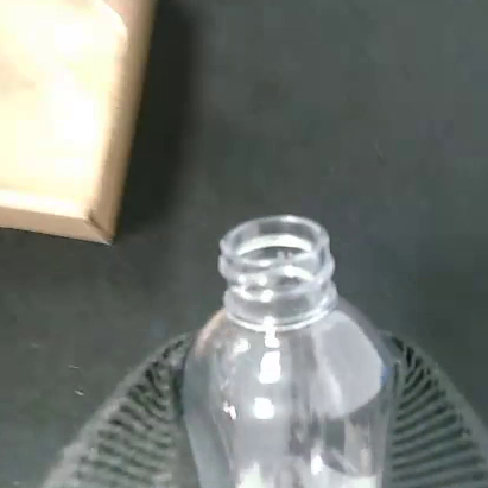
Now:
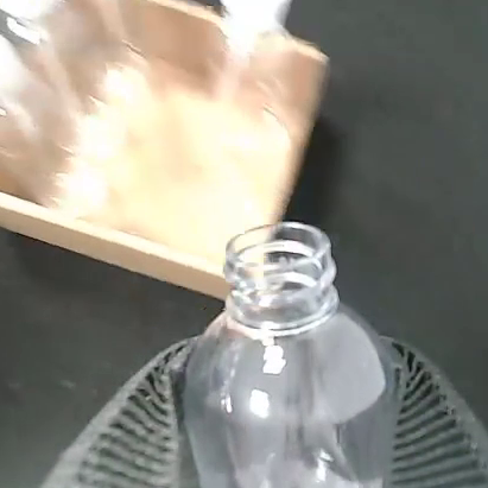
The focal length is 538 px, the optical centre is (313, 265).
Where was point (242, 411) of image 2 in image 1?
moved
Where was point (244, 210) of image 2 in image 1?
[84, 123]
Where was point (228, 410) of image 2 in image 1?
moved
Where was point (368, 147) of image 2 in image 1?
[228, 26]
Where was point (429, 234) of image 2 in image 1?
[311, 123]
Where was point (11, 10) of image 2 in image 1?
out of view
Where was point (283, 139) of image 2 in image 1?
[119, 27]
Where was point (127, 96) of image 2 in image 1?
out of view
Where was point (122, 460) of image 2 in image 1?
on the gripper
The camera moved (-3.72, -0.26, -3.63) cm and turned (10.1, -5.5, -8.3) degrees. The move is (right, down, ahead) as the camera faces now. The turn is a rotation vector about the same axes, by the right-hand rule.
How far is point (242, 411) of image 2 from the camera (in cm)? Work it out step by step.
Match in image 1: it moved, so can't triangulate
Depth by eye ≈ 10.5 cm
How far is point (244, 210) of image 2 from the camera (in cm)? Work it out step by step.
Match in image 1: (84, 123)
Lens distortion: small
With the camera's turn undone = (84, 123) rotated by (-10.1, 5.5, 8.3) degrees = (164, 198)
Parallax in x = 164 - 244 = -80 px
Pixels from centre = 164 - 313 = -149 px
Depth = (focal length × move right - pixels from centre × move ahead) / parallax = (538 × (-3.72) - (-149) × (-3.63)) / (-80) = (-2001.36 - 540.87) / (-80) = -2542.23 / (-80) = 31.8 cm
